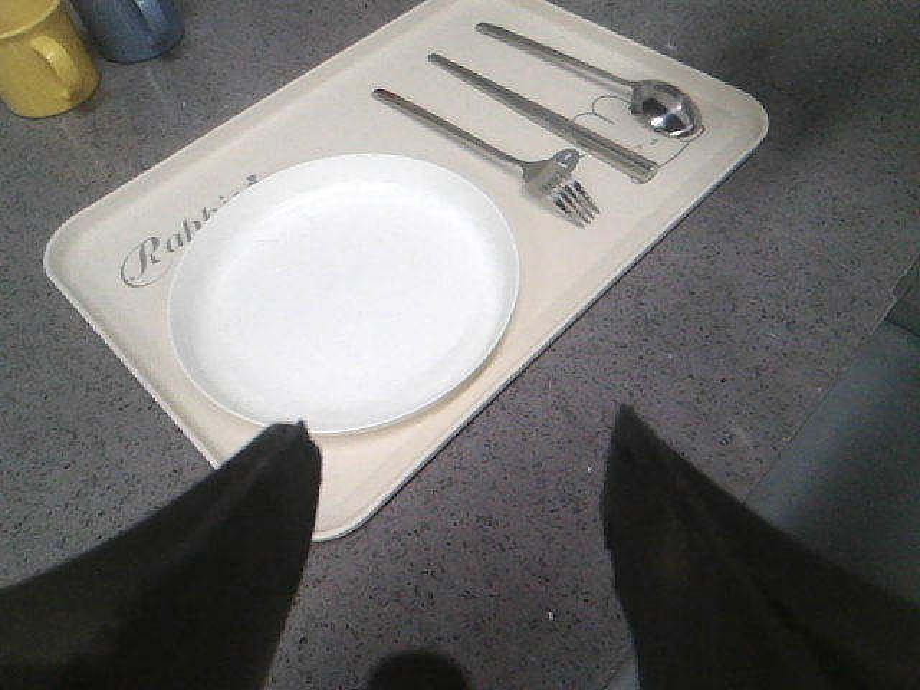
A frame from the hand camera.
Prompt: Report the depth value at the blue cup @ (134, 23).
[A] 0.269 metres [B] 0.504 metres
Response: B

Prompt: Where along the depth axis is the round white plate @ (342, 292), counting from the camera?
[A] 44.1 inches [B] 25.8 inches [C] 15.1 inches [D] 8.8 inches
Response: C

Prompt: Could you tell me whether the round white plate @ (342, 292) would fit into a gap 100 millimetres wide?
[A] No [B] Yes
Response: A

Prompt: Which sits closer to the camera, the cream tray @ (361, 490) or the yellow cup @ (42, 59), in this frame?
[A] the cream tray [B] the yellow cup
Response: A

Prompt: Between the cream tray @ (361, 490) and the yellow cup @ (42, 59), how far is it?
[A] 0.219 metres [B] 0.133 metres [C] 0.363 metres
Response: C

